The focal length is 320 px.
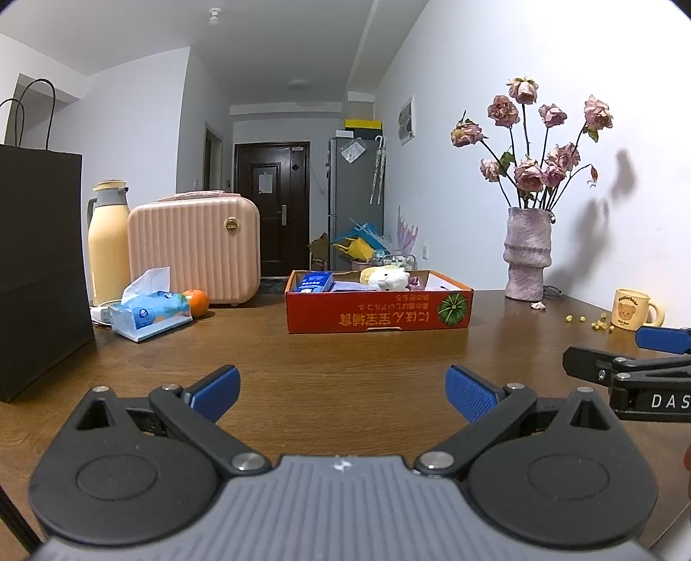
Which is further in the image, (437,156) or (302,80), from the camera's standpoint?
(302,80)

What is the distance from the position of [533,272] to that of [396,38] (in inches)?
101.20

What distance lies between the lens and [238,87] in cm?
348.9

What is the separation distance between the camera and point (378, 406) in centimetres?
32.0

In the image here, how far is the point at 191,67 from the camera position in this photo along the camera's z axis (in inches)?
93.25

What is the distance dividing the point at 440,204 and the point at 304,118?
3.598 metres

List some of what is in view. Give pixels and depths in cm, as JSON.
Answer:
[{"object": "tissue pack", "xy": [149, 311], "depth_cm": 47.2}, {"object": "orange", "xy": [197, 302], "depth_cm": 58.7}]

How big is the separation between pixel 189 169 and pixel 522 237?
10.162ft

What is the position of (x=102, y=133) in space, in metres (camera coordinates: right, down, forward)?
(-2.389, -1.532, 2.251)

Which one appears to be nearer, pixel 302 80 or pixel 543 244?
pixel 543 244

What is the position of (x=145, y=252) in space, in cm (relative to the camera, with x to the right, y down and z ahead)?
(-43.5, -7.9, 61.3)

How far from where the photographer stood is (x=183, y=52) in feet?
7.254

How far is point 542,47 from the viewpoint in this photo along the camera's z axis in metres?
0.716

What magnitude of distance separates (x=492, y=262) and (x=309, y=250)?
12.917 feet

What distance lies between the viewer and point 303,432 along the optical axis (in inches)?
10.89

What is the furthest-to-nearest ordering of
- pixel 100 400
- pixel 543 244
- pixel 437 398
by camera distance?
1. pixel 543 244
2. pixel 437 398
3. pixel 100 400

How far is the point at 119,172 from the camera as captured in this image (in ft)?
7.809

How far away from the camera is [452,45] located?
136.2cm
